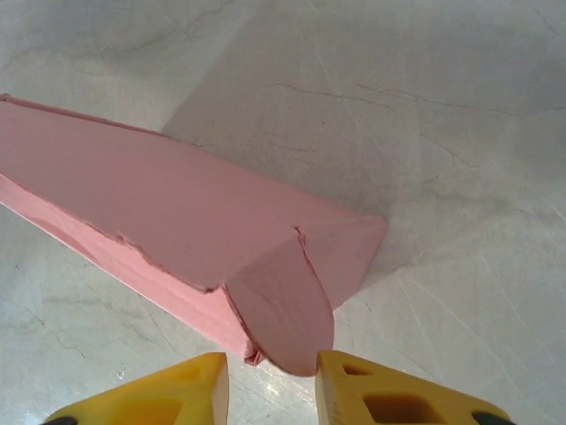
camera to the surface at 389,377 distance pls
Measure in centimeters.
Close to 7.6 cm.
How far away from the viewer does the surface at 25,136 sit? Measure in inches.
The depth is 5.2 in.
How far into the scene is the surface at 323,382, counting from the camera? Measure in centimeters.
It's 8.0 cm away.
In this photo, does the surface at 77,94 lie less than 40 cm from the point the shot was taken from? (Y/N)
Y
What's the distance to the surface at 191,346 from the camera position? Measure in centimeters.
24.7 cm or so.
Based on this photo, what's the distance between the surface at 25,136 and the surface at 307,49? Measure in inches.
Looks like 5.7 in.
